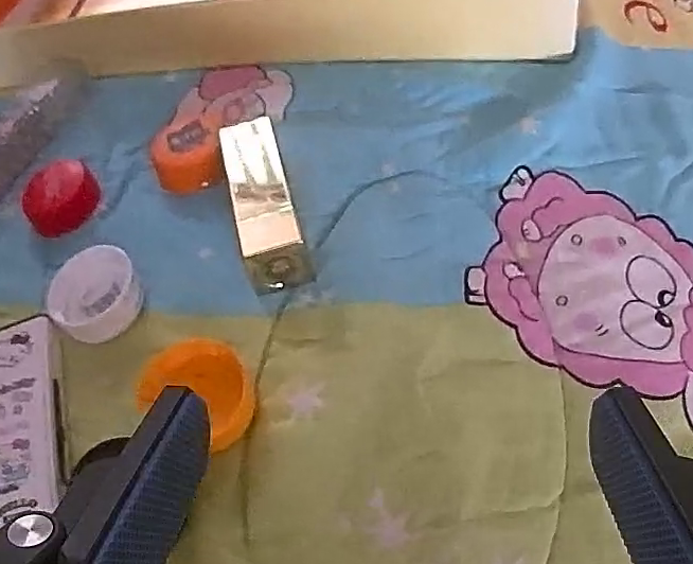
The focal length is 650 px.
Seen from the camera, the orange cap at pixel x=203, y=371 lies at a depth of 7 in.
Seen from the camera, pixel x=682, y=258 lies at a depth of 7 in.
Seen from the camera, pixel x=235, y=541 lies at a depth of 6 in.
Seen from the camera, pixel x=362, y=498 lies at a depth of 6 in.
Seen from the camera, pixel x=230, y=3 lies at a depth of 10 in.
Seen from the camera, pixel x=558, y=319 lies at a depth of 7 in.
